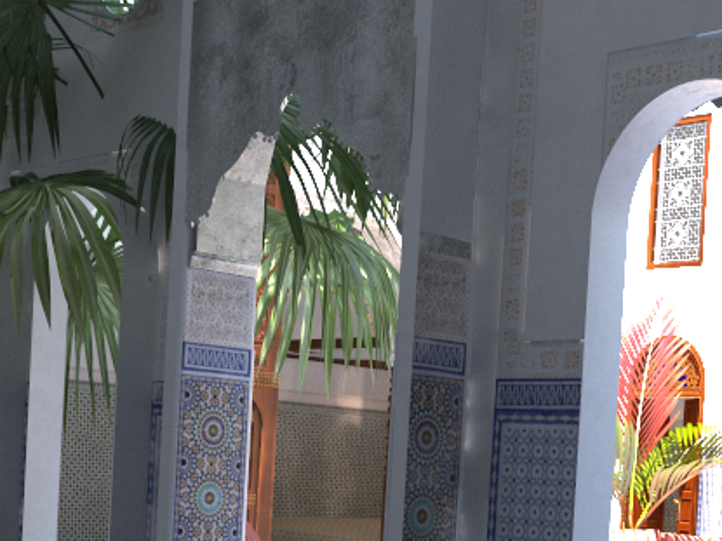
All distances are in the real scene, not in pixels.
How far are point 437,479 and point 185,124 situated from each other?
63.0 inches

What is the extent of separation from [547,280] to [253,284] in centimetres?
141

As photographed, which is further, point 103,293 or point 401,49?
point 103,293

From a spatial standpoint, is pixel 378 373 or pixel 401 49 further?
pixel 378 373

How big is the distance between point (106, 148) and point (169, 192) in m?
0.63

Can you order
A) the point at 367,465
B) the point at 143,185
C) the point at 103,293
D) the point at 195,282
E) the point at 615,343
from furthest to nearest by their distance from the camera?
the point at 367,465 > the point at 103,293 > the point at 143,185 > the point at 195,282 > the point at 615,343

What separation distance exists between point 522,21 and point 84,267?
213 cm

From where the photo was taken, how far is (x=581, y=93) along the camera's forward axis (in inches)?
171

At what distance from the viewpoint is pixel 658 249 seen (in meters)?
10.2

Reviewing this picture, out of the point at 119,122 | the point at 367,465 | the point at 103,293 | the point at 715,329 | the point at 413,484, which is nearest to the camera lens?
the point at 413,484

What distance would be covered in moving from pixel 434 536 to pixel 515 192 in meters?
1.03

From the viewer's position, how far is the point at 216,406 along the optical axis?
5285 mm

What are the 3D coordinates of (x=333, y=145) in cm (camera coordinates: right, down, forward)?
(-9, -45, 586)

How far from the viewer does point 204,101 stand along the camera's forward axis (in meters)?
5.24

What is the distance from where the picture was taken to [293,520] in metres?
10.7

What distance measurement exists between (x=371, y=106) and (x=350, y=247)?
1.32 meters

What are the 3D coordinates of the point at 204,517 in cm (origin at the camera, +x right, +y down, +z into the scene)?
(-53, 84, 522)

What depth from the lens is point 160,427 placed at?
227 inches

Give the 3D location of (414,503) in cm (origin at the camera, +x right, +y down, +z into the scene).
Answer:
(15, 67, 440)

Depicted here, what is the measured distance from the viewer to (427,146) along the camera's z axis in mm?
4509

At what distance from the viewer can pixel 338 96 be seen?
4703mm

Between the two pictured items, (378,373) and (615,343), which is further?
(378,373)

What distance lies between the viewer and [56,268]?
6364mm
